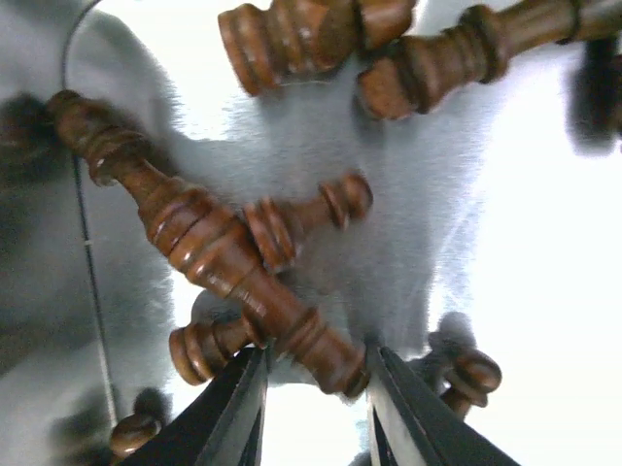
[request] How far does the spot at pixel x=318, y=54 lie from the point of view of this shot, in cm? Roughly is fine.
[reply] 7 centimeters
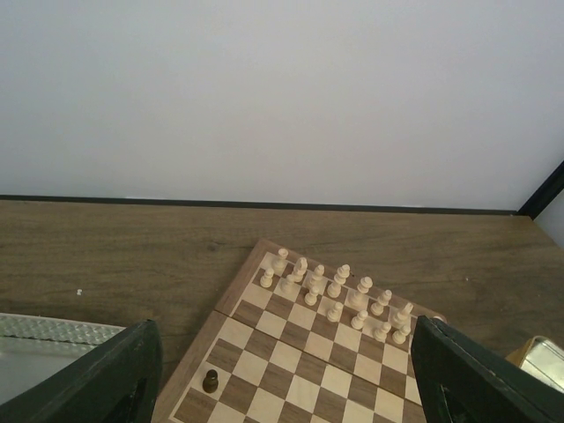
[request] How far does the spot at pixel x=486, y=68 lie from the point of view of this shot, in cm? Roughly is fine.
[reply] 56 centimeters
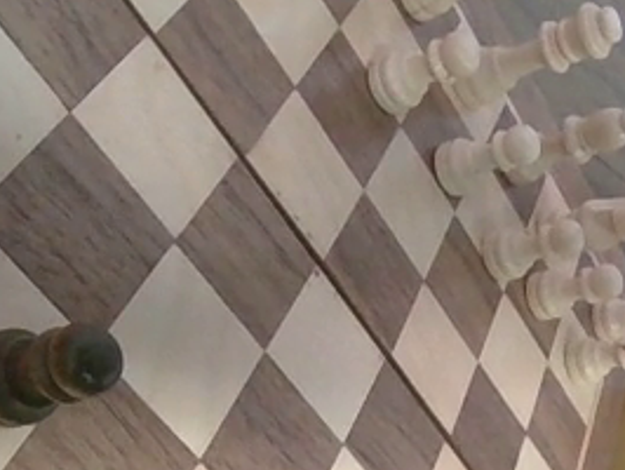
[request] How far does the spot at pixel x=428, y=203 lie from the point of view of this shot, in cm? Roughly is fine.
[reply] 26 centimeters
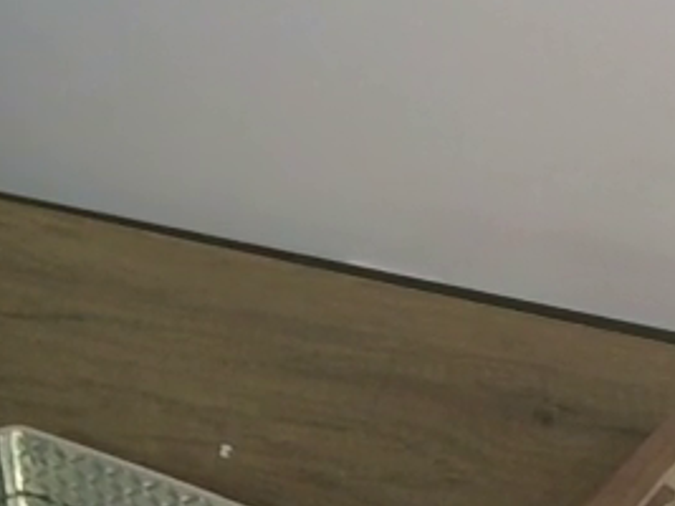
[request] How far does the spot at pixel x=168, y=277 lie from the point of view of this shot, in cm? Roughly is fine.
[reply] 62 centimeters
